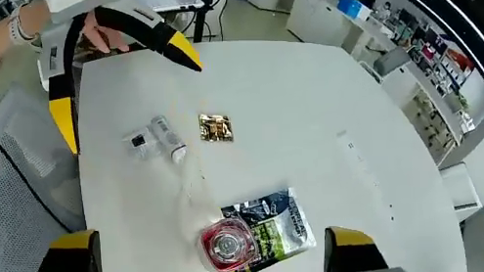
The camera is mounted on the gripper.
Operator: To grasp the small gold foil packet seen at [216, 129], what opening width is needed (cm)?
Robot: 6.1 centimetres.
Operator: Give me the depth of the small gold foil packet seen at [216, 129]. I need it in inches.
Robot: 16.0 inches.
